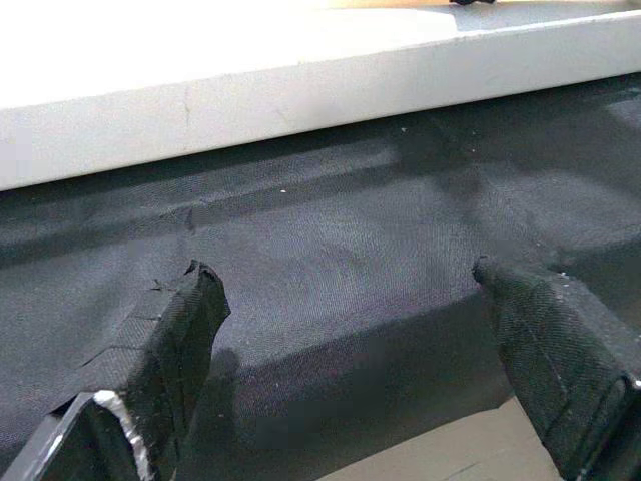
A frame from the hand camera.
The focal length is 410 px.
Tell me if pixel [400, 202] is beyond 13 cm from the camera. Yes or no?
yes
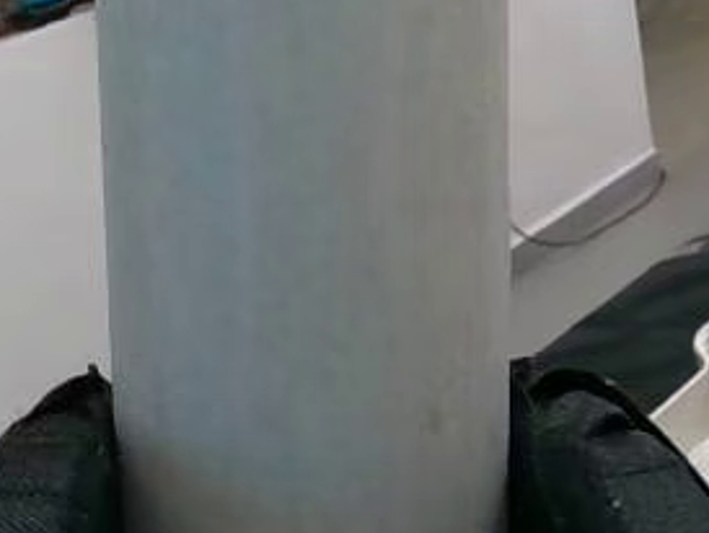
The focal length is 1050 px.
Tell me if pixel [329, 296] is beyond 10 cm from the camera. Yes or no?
no
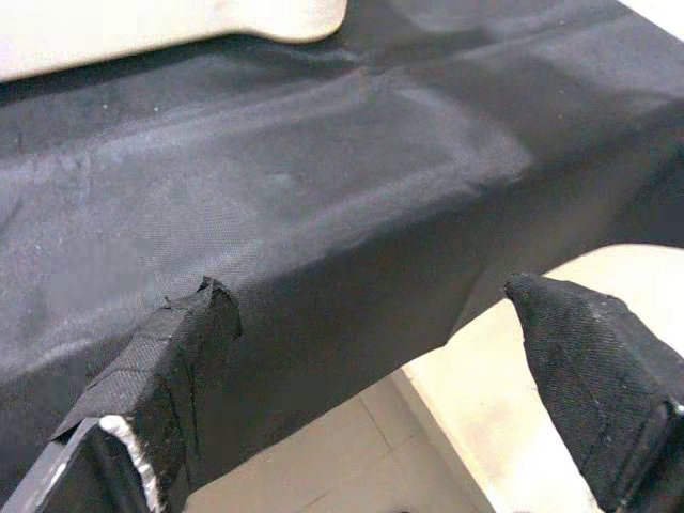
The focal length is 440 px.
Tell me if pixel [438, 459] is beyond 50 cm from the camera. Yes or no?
yes
